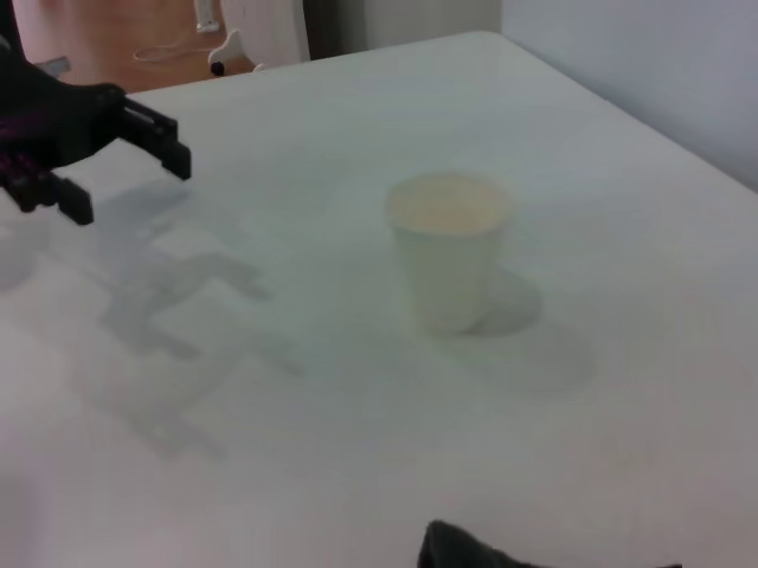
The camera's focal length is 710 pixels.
**Question:** What width must the gripper clear to close on the paper cup?
**Answer:** 2.2 inches

**Question:** Distance of the paper cup from the lens?
**Answer:** 16.8 inches

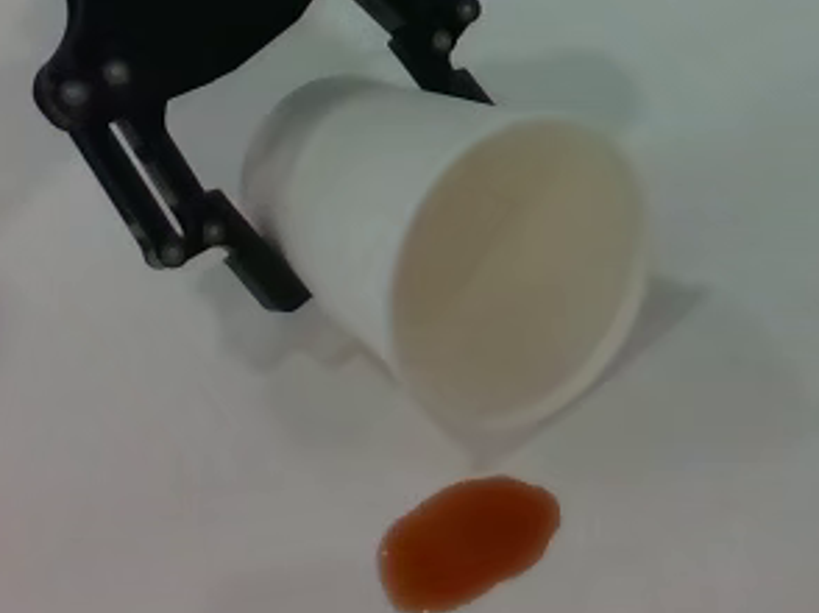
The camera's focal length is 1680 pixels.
**Question:** Distance of the paper cup from the lens?
**Answer:** 14.7 inches

